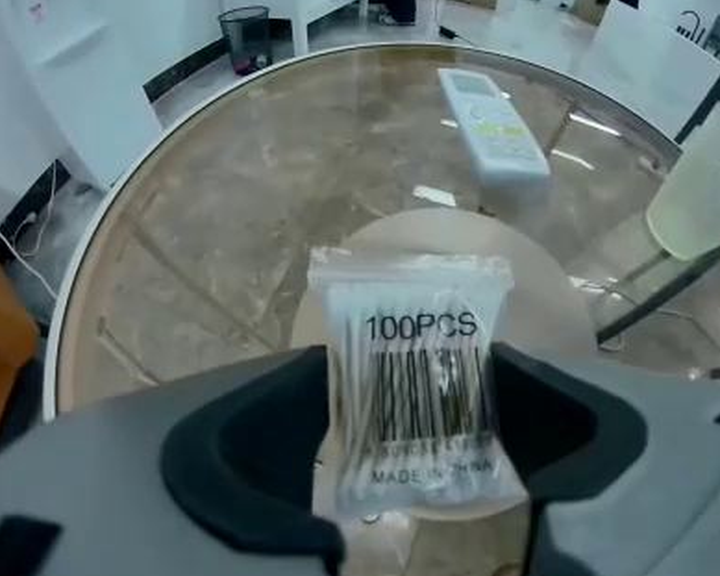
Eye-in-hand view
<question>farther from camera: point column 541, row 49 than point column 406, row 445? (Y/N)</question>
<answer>Y</answer>
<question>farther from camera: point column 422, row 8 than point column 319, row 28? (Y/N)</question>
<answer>Y</answer>
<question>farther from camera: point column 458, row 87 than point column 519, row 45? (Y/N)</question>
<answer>N</answer>
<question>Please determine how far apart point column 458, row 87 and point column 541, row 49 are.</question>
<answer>approx. 2.4m</answer>
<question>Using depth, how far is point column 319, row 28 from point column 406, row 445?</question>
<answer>approx. 2.1m</answer>
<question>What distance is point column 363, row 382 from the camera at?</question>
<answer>approx. 0.1m</answer>
